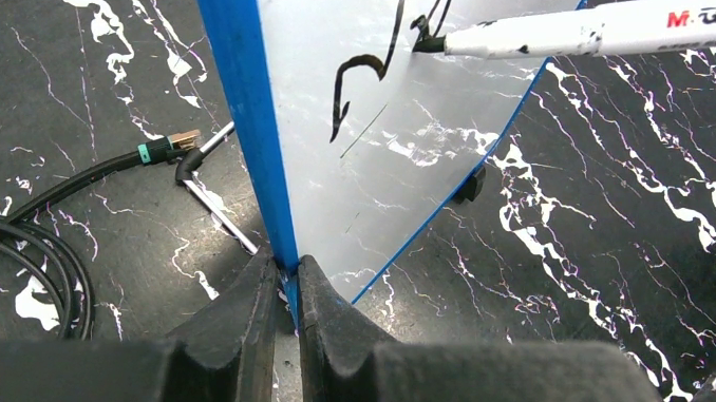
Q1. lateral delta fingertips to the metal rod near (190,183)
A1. 6.8 cm left

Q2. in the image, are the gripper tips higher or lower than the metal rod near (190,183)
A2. lower

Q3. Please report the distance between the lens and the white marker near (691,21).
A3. approx. 8.3 cm

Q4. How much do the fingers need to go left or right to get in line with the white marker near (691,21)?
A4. 7.5 cm right

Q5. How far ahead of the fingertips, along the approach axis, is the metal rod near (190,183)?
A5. approx. 13.0 cm

